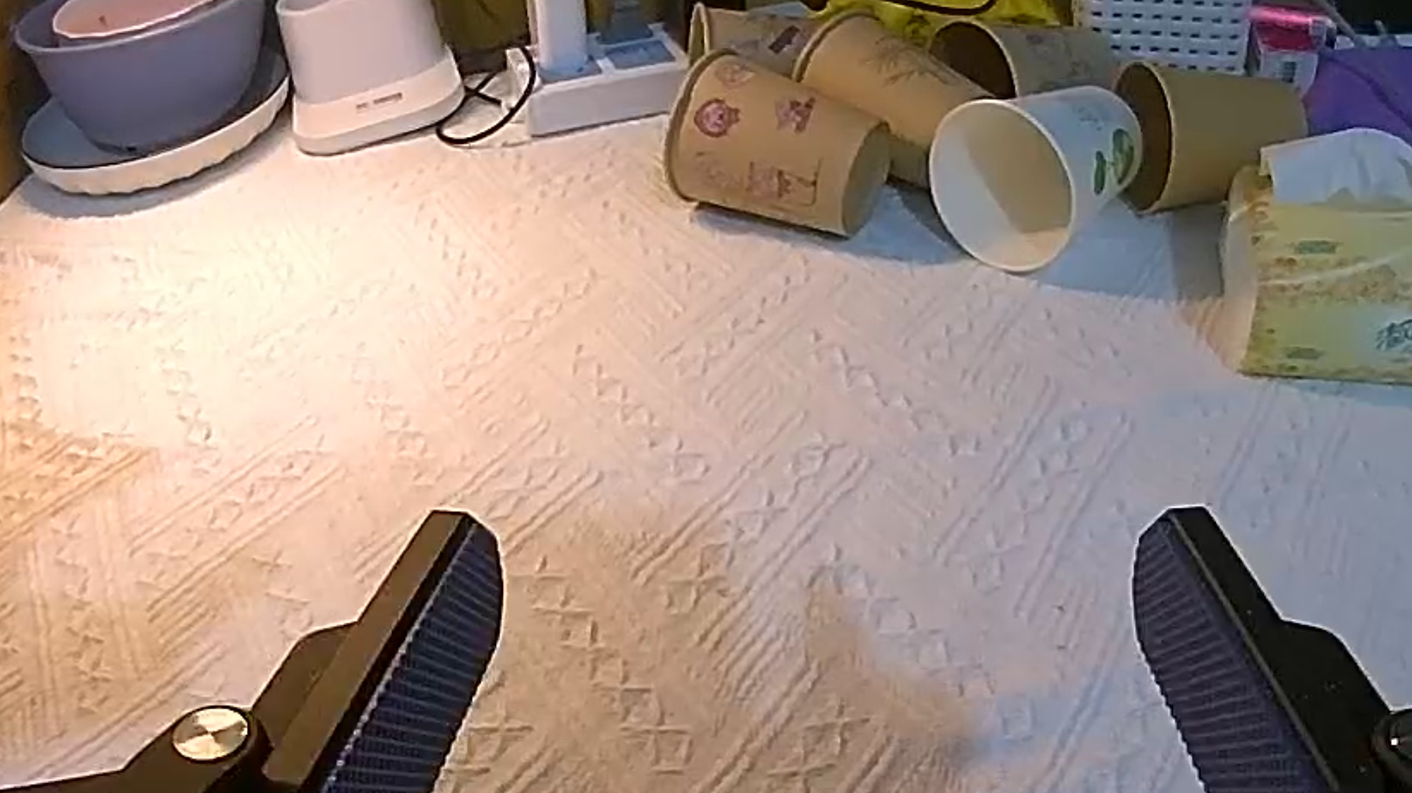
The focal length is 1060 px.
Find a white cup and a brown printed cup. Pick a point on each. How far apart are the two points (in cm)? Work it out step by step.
White cup: pixel (1017, 174), depth ~ 42.9 cm
Brown printed cup: pixel (760, 143), depth ~ 43.3 cm
Offset across the image ~ 10.7 cm
Depth offset = 43.3 - 42.9 = 0.4 cm
Total distance = sqrt(offset across the image**2 + depth offset**2) = sqrt(10.7**2 + 0.4**2) = 10.7 cm
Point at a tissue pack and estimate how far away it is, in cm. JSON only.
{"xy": [1409, 297], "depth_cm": 33.5}
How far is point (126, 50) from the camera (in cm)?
46.1
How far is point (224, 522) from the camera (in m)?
0.30
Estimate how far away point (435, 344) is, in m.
0.39
